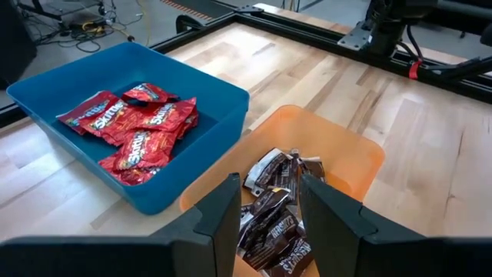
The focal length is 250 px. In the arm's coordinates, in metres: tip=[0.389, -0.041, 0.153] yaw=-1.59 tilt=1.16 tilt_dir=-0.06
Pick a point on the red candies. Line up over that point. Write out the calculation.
Red candies: at (138, 126)
Spot straight below the gripper: (249, 265)
Offset right in the picture ≈ -0.144 m
Offset up in the picture ≈ 0.186 m
Picture right, in the arm's axes = (cos(yaw), sin(yaw)) = (cos(-1.59), sin(-1.59)) = (-0.019, -1.000)
Picture up, in the arm's axes = (-sin(yaw), cos(yaw)) = (1.000, -0.019)
Move = offset right * picture right + offset up * picture up = -0.144 * (-0.019, -1.000) + 0.186 * (1.000, -0.019) = (0.189, 0.140) m
Target = tip + move = (0.389, -0.041) + (0.189, 0.140) = (0.578, 0.099) m
Distance to move = sqrt(0.189^2 + 0.140^2) = 0.235 m
Lined up before moving (within 0.02 m)? 0.235 >= 0.02, so no
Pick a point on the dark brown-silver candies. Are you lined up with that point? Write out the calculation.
Dark brown-silver candies: at (274, 219)
Spot straight below the gripper: (249, 265)
Offset right in the picture ≈ 0.028 m
Offset up in the picture ≈ 0.059 m
Picture right, in the arm's axes = (cos(yaw), sin(yaw)) = (cos(-1.59), sin(-1.59)) = (-0.019, -1.000)
Picture up, in the arm's axes = (-sin(yaw), cos(yaw)) = (1.000, -0.019)
Move = offset right * picture right + offset up * picture up = 0.028 * (-0.019, -1.000) + 0.059 * (1.000, -0.019) = (0.058, -0.029) m
Target = tip + move = (0.389, -0.041) + (0.058, -0.029) = (0.447, -0.070) m
Distance to move = sqrt(0.058^2 + (-0.029)^2) = 0.065 m
Lined up (within 0.02 m)? 0.065 >= 0.02, so no
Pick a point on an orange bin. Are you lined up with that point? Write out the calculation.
Orange bin: at (361, 157)
Spot straight below the gripper: (249, 265)
Offset right in the picture ≈ 0.128 m
Offset up in the picture ≈ 0.123 m
Picture right, in the arm's axes = (cos(yaw), sin(yaw)) = (cos(-1.59), sin(-1.59)) = (-0.019, -1.000)
Picture up, in the arm's axes = (-sin(yaw), cos(yaw)) = (1.000, -0.019)
Move = offset right * picture right + offset up * picture up = 0.128 * (-0.019, -1.000) + 0.123 * (1.000, -0.019) = (0.121, -0.130) m
Target = tip + move = (0.389, -0.041) + (0.121, -0.130) = (0.510, -0.171) m
Distance to move = sqrt(0.121^2 + (-0.130)^2) = 0.178 m
Lined up (within 0.02 m)? 0.178 >= 0.02, so no
